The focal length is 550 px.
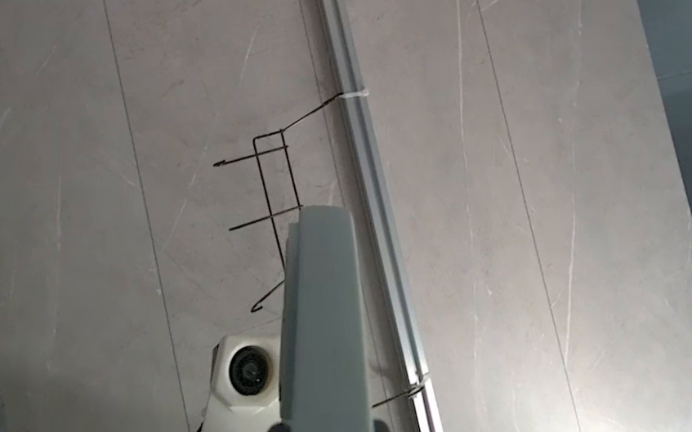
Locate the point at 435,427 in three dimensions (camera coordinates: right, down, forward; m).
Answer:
(0.114, 0.248, 0.744)

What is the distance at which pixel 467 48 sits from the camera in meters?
0.768

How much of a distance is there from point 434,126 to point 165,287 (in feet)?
1.351

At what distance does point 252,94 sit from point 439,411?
0.468 meters

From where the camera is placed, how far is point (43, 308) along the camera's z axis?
2.249 ft

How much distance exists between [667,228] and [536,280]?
218 millimetres

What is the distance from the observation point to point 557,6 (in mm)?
789

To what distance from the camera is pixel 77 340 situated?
69.4 cm

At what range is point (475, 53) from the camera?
2.526 feet

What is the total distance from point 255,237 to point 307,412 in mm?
659

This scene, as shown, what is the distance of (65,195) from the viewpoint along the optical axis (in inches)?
27.00

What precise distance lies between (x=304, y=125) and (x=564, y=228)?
1.299 feet

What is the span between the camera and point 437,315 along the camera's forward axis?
0.768 m

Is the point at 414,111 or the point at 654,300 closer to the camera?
the point at 414,111

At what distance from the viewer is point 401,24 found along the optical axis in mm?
750

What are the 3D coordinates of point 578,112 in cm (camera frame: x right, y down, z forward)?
(33.8, -14.6, 79.8)

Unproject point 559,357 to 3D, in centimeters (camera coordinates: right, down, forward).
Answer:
(29.6, 17.8, 79.9)

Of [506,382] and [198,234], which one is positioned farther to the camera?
[506,382]

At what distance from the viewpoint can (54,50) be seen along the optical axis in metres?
0.676

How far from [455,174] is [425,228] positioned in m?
0.083

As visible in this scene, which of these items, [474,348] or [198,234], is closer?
[198,234]
